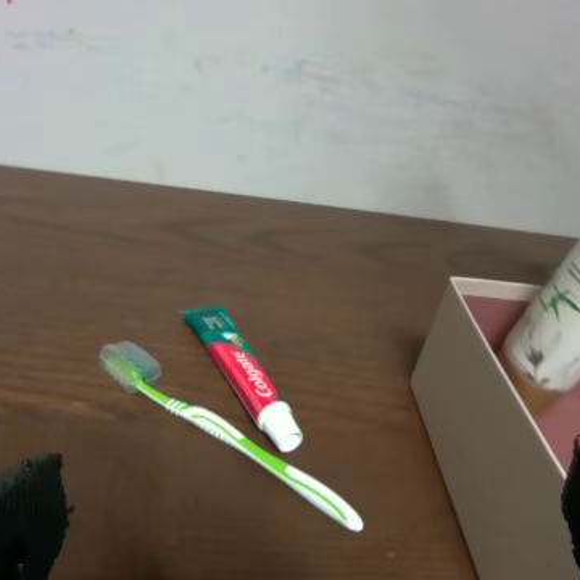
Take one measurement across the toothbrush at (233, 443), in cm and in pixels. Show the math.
Actual size ≈ 18.6 cm
Opposite edges: (103, 346), (346, 528)
Apparent size = √((346 - 103)² + (528 - 346)²) = 304 px
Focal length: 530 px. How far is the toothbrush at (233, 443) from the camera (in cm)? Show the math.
Depth = focal length × actual size / apparent size = 530 × 18.6 / 304 = 32.4 cm
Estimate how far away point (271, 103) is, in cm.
55.1
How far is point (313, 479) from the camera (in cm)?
28.1
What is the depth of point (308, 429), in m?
0.325
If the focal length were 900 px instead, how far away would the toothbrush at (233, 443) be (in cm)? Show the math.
Depth = focal length × actual size / apparent size = 900 × 18.6 / 304 = 55.1 cm
